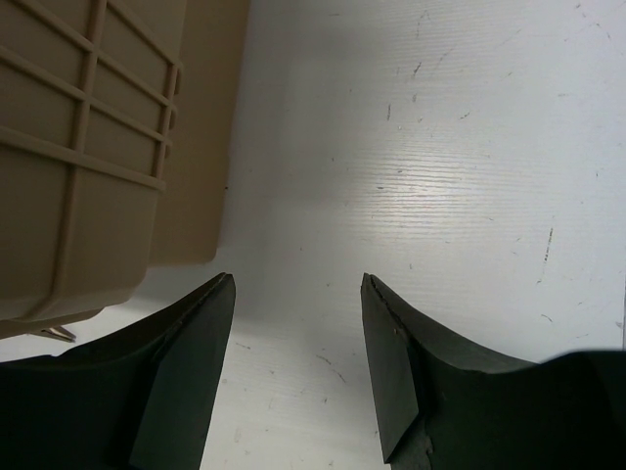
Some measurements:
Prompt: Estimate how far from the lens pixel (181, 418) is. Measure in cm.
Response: about 9.3 centimetres

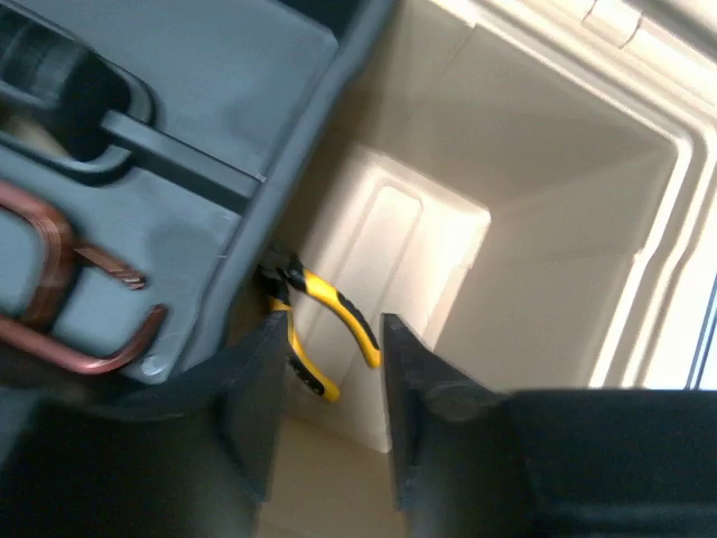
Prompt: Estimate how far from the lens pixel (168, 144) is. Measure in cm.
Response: about 16.3 centimetres

